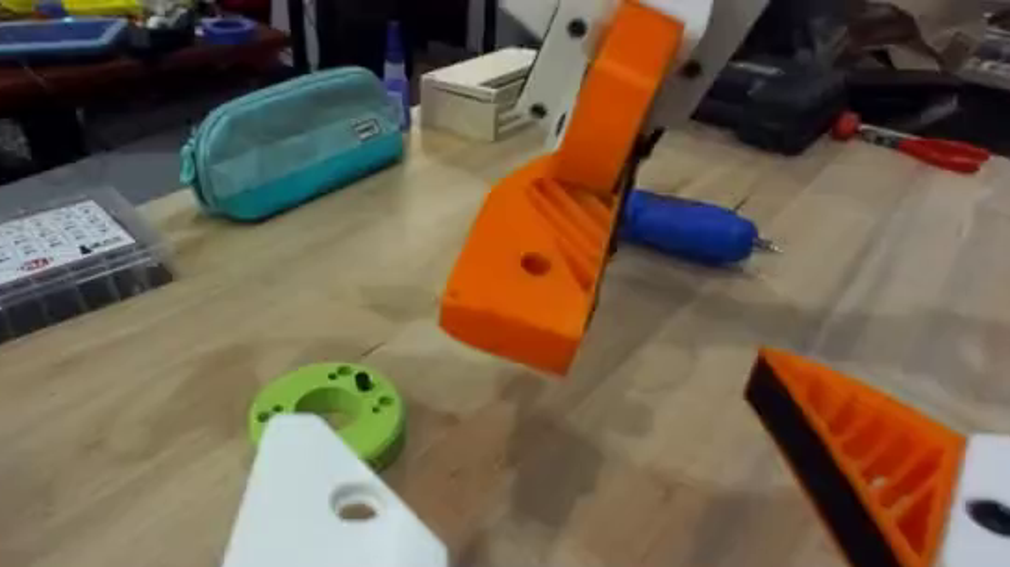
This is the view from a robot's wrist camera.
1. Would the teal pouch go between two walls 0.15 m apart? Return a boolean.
true
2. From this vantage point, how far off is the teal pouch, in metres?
about 0.627 m
